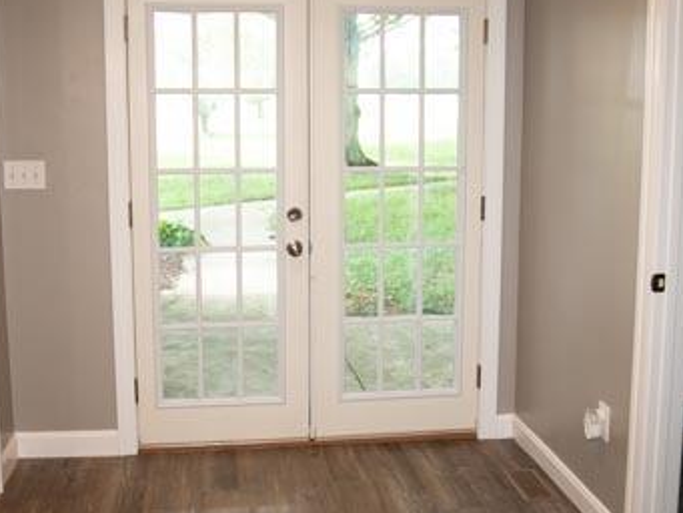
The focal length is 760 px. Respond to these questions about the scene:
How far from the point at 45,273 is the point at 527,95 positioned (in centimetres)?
217

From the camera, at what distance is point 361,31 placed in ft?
10.3

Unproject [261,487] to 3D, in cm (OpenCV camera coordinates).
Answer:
(-32, 91, 306)

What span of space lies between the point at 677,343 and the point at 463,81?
1422mm

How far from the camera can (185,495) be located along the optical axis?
3.00 meters

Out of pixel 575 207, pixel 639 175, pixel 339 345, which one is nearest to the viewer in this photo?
pixel 639 175

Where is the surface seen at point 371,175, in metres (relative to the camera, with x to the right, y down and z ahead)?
(0.13, -0.35, 3.27)

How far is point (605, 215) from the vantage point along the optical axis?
266 centimetres

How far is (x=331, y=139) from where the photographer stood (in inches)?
126

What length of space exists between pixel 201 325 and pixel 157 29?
127cm

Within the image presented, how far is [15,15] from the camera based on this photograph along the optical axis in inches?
115

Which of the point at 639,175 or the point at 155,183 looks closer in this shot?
the point at 639,175

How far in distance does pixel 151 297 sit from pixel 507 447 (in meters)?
1.71

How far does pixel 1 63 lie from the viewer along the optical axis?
116 inches

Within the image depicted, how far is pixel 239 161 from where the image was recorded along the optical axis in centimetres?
317

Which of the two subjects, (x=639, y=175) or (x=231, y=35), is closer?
(x=639, y=175)

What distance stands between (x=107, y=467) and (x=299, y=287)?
1099mm

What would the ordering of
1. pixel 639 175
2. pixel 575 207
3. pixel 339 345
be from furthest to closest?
pixel 339 345 → pixel 575 207 → pixel 639 175

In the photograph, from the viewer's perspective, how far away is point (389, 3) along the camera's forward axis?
3.14 m

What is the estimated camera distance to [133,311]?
10.6 feet

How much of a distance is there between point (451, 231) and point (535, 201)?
39 cm

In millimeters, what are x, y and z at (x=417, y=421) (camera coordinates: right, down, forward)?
(347, 749, 3519)

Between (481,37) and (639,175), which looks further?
(481,37)
